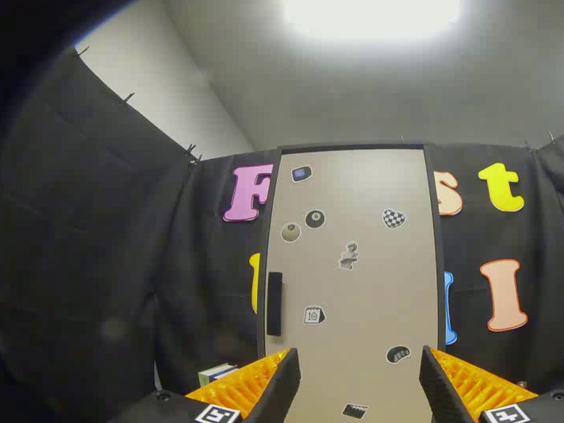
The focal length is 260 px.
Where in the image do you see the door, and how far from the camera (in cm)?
(359, 382), 37.5 cm

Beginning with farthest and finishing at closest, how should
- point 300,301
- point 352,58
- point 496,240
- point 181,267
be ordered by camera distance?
1. point 352,58
2. point 181,267
3. point 496,240
4. point 300,301

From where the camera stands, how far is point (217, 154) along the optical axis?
2.535 metres

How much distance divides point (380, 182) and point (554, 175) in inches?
36.16

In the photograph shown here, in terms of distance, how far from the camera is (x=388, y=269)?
453 millimetres

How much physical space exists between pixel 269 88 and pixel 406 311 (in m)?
2.515

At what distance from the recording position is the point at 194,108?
220.8 cm

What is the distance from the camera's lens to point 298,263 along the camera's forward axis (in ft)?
1.718

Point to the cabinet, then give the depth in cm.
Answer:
(354, 295), 45.5 cm

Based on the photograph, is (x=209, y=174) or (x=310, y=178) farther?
(x=209, y=174)

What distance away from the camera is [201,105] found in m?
2.295

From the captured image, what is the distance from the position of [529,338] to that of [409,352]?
659 millimetres

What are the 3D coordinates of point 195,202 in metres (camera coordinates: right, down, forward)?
(-0.479, -0.067, 1.376)

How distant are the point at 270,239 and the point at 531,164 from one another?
117.5 cm

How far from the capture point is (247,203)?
4.099 feet

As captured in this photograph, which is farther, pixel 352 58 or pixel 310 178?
pixel 352 58

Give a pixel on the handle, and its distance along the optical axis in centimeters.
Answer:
(274,302), 49.1 centimeters

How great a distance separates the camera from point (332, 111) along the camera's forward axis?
7.823 feet

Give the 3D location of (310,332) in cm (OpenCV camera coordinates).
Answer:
(4.3, 26.6, 45.4)

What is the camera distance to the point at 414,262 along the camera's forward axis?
439mm
